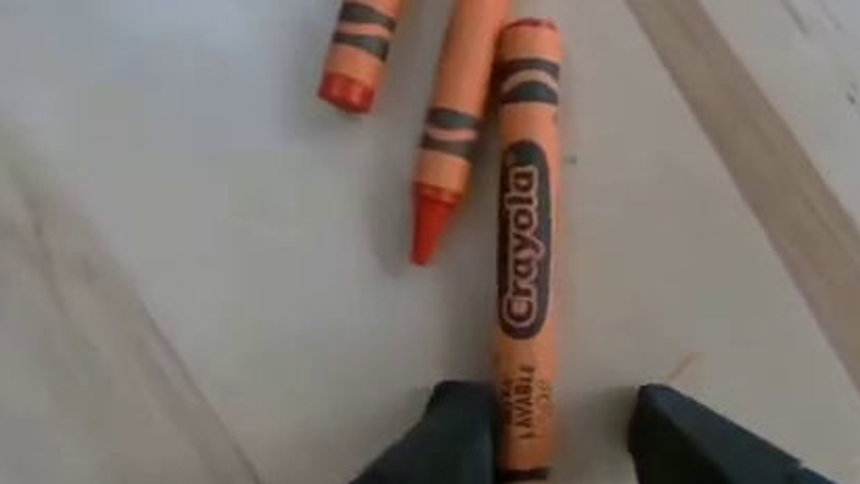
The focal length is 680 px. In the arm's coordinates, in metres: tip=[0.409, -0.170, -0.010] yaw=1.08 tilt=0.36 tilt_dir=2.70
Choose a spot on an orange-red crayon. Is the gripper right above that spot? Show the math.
Orange-red crayon: pixel (450, 139)
Where the gripper would land: (575, 409)
Gap right in the image: about -0.019 m
Gap up in the image: about 0.041 m
Image right, in the arm's axes = (cos(yaw), sin(yaw)) = (cos(1.08), sin(1.08)) = (0.471, 0.882)
Image up, in the arm's axes = (-sin(yaw), cos(yaw)) = (-0.882, 0.471)
Move = gap right * image right + gap up * image up = -0.019 * (0.471, 0.882) + 0.041 * (-0.882, 0.471) = (-0.045, 0.003) m
Goal = tip + move = (0.409, -0.170) + (-0.045, 0.003) = (0.364, -0.167) m
Distance to move = sqrt((-0.045)^2 + 0.003^2) = 0.045 m
Lined up (within 0.02 m)? 0.045 >= 0.02, so no
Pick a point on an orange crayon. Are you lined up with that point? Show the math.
Orange crayon: pixel (530, 40)
Where the gripper would land: (575, 409)
Gap right in the image: about -0.008 m
Gap up in the image: about 0.055 m
Image right, in the arm's axes = (cos(yaw), sin(yaw)) = (cos(1.08), sin(1.08)) = (0.471, 0.882)
Image up, in the arm's axes = (-sin(yaw), cos(yaw)) = (-0.882, 0.471)
Move = gap right * image right + gap up * image up = -0.008 * (0.471, 0.882) + 0.055 * (-0.882, 0.471) = (-0.052, 0.019) m
Goal = tip + move = (0.409, -0.170) + (-0.052, 0.019) = (0.357, -0.151) m
Distance to move = sqrt((-0.052)^2 + 0.019^2) = 0.055 m
Lined up (within 0.02 m)? 0.055 >= 0.02, so no
